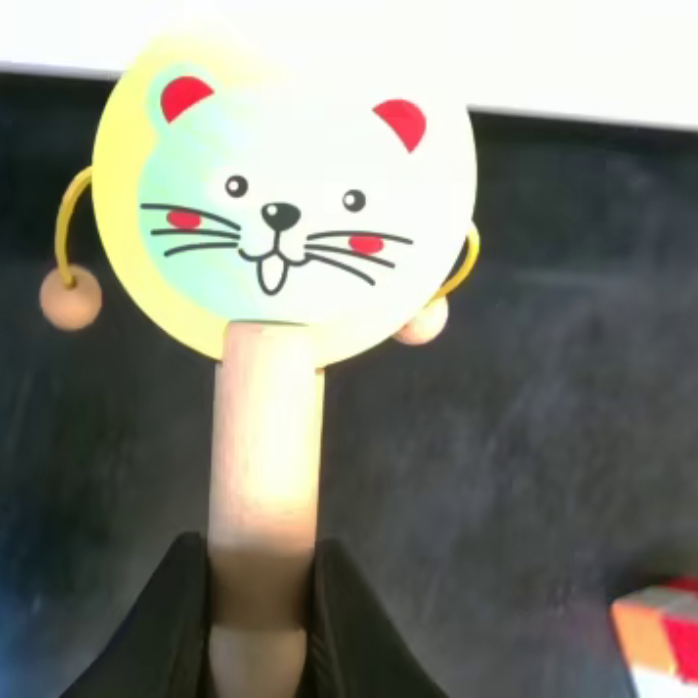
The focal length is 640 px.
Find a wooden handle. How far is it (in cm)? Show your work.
Position in the image: (268, 386)
Edges: (209, 508), (316, 514)
Span in the image = sqrt((316 - 209)^2 + (514 - 508)^2) = 107 px
Actual span ≈ 1.3 cm
Depth = focal length * actual span / span in the image = 640 * 1.3 / 107 = 7.8 cm
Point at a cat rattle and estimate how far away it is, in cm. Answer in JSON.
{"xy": [282, 180], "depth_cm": 7.3}
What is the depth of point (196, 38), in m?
0.076
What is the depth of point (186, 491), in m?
0.237
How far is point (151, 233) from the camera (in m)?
0.076
